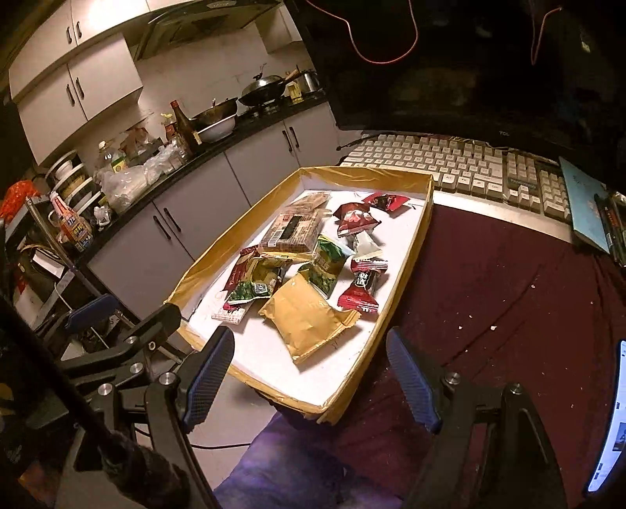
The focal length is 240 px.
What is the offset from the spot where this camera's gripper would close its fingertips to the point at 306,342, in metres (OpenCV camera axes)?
(-0.004, 0.026, 0.054)

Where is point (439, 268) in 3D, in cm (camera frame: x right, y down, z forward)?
(13.1, 0.4, 21.8)

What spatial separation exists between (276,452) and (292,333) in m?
0.26

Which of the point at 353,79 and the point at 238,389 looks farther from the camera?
the point at 238,389

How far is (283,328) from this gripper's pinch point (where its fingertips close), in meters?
0.07

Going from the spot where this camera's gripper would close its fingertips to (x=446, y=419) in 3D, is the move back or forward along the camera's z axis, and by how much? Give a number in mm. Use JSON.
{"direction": "back", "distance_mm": 76}

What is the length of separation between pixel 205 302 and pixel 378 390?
0.22m

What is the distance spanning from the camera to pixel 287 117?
107.8cm

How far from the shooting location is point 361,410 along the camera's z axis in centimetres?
14.9

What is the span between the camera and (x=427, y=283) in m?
0.21

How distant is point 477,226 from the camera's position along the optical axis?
0.782 ft

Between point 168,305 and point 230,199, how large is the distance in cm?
98.9

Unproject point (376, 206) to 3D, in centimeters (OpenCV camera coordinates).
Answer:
(8.9, -7.6, 30.7)

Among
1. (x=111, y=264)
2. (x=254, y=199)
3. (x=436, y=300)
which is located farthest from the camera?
(x=254, y=199)

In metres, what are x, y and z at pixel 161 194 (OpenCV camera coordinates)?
(-0.580, -0.271, 0.780)

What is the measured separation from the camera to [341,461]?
0.12 metres

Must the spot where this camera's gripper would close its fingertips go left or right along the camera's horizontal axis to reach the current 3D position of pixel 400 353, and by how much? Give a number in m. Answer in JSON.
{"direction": "right", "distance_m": 0.038}

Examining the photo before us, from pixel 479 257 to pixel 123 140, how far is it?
1516 millimetres

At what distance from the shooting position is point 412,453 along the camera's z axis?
4.48 inches

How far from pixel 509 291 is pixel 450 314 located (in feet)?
0.24

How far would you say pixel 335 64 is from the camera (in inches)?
13.44

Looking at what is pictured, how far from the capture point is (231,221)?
3.481 ft

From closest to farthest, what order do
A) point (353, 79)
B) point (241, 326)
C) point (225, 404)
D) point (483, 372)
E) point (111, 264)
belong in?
point (483, 372)
point (241, 326)
point (353, 79)
point (111, 264)
point (225, 404)

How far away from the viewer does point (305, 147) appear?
122.8 cm

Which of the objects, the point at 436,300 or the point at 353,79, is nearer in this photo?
the point at 436,300

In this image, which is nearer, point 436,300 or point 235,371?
point 235,371

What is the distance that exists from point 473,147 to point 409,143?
11.7 centimetres
